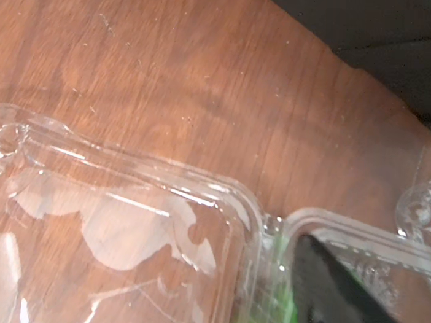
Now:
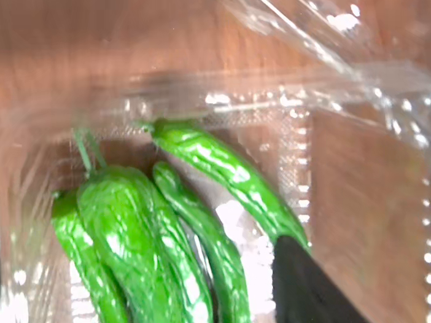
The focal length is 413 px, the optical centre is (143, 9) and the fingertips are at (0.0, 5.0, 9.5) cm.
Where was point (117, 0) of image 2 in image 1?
[353, 198]
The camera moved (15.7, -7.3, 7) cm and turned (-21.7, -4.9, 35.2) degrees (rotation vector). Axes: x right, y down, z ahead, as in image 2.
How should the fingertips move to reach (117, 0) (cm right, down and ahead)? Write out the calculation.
Match in image 1: (353, 198)
Lens distortion: small
Corrected for the turn = (353, 198) rotated by (21.7, 4.9, -35.2) degrees = (416, -120)
Disparity in x = 416 - 117 = 299 px
Pixels from centre = 416 - 143 = 273 px
Depth = (focal length * move right - pixels from centre * move ahead) / disparity = (413 * 15.7 - 273 * 7) / 299 = (6484.1 - 1911) / 299 = 4573.1 / 299 = 15.3 cm
Right of the camera = (x - centre x) * depth / focal length = (117 - 143) * 15.3 / 413 = -1.0 cm
Down from the camera = (y - centre y) * depth / focal length = (0 - 9) * 15.3 / 413 = -0.3 cm
From the fingertips = (right, down, depth) - fingertips = (-1.0, -0.3, 15.3) - (0.0, 5.0, 9.5) = (-1.0, -5.3, 5.8) cm
Would closing now pinch that exact spot? no
